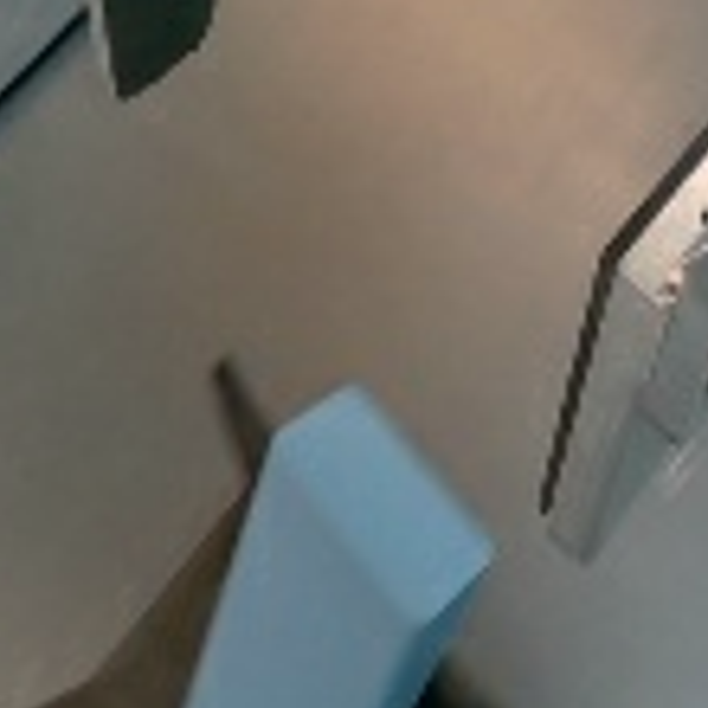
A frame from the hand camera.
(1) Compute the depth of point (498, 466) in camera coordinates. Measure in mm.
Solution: Roughly 345 millimetres
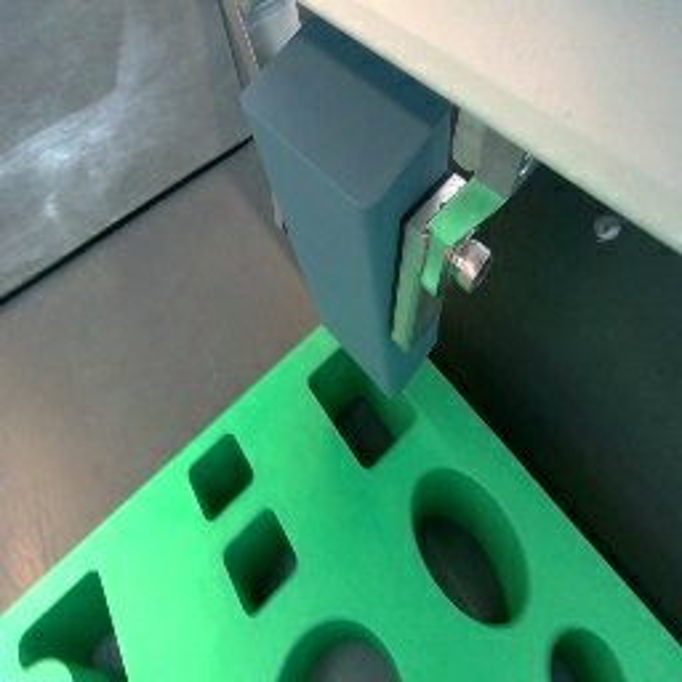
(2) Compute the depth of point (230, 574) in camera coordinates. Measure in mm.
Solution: Roughly 188 millimetres
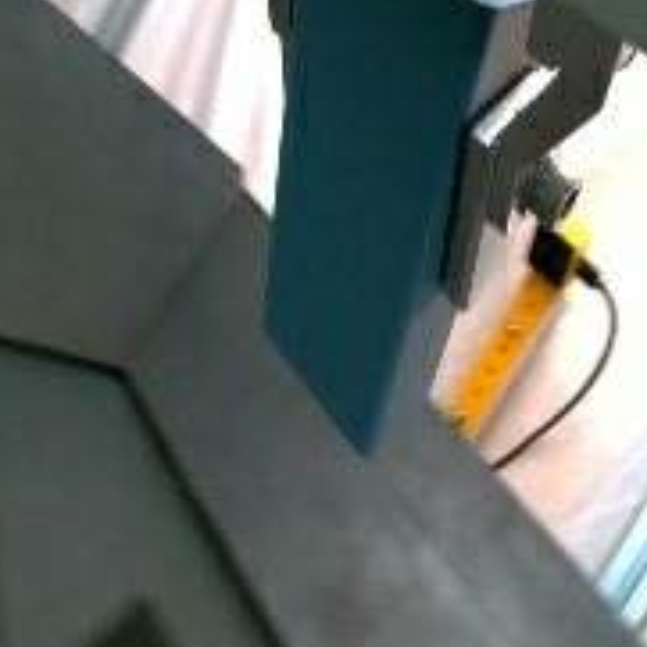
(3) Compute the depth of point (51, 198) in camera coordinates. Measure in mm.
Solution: Roughly 437 millimetres
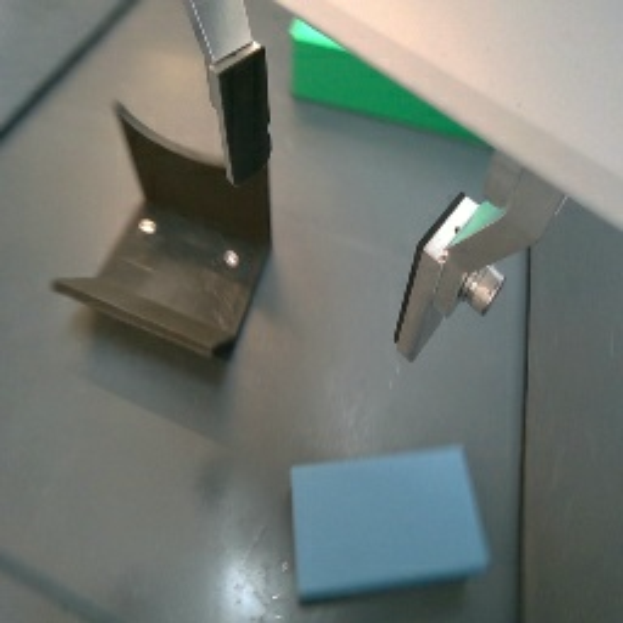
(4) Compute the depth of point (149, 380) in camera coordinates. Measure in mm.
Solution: Roughly 267 millimetres
